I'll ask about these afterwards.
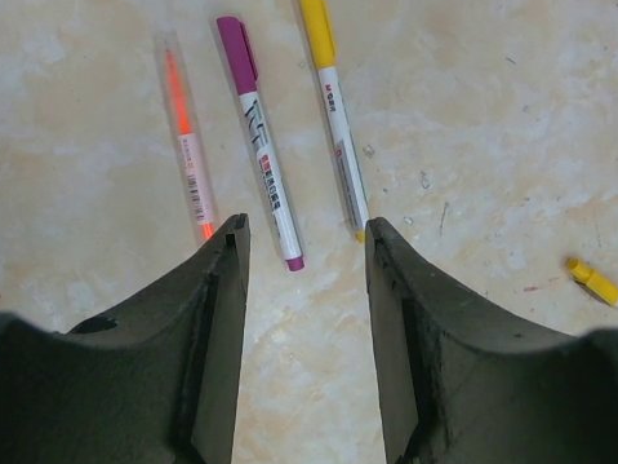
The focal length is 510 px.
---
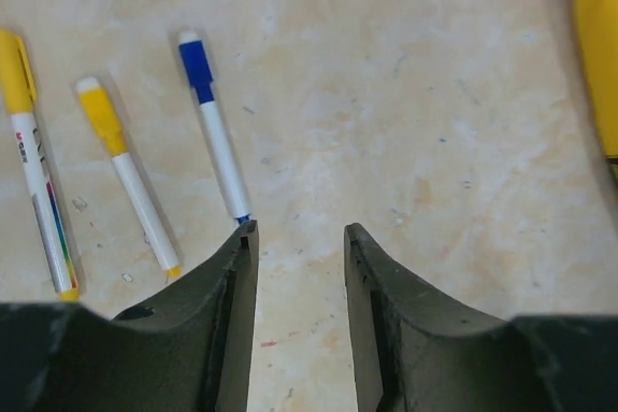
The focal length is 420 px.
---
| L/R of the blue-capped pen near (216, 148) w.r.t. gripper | left |
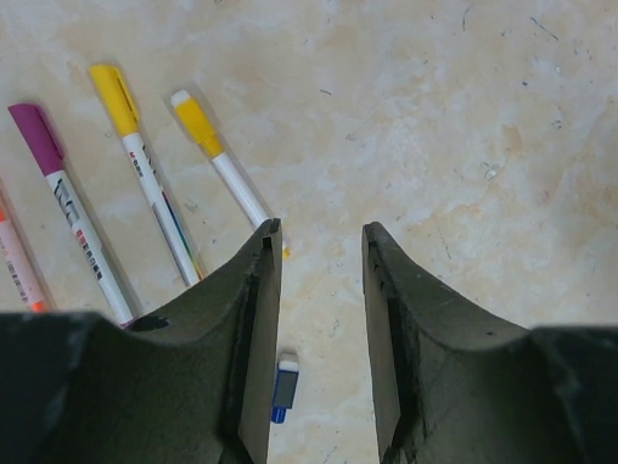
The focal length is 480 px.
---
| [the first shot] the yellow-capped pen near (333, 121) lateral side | right |
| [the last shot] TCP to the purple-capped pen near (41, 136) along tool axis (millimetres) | 98 |
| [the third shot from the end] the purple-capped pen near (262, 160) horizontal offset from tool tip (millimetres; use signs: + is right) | -26 |
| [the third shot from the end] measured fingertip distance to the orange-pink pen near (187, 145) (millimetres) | 140 |
